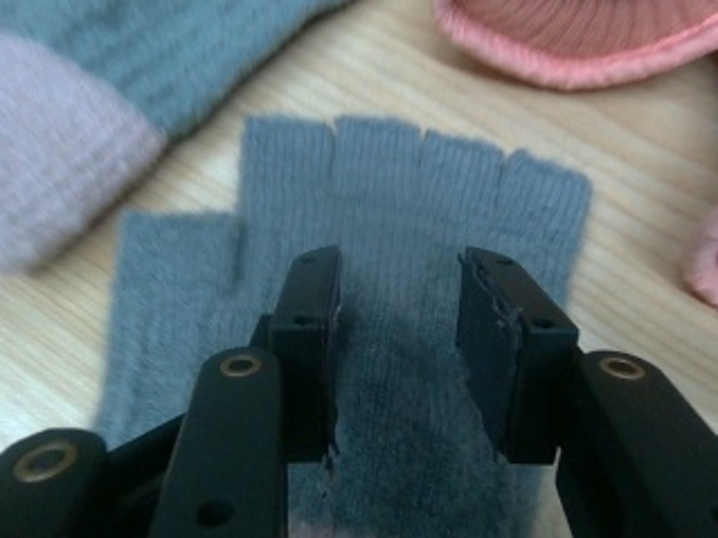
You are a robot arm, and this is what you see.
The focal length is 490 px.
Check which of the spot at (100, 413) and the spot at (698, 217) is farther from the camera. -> The spot at (698, 217)
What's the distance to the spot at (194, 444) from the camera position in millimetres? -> ~54 millimetres
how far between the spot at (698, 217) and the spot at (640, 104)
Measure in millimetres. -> ~41 millimetres
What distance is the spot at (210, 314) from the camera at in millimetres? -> ~100 millimetres
